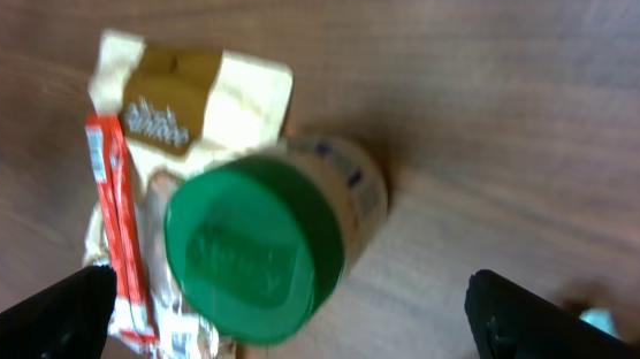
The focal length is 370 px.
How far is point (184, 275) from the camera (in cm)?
13.4
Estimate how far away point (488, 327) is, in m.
0.085
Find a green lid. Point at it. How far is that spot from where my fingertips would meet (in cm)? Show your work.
Where the fingertips would meet: pixel (291, 287), depth ≈ 9.5 cm
Green lid: pixel (253, 236), depth ≈ 11.8 cm
Ahead = object depth − fingertip depth = 11.8 − 9.5 = 2.3 cm
Right of the fingertips ≈ -1.2 cm
Down from the fingertips ≈ -0.8 cm
Straight-line distance = √(ahead² + right² + down²) = √(2.3² + (-1.2)² + (-0.8)²) = 2.7 cm
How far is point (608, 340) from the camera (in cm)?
6.0
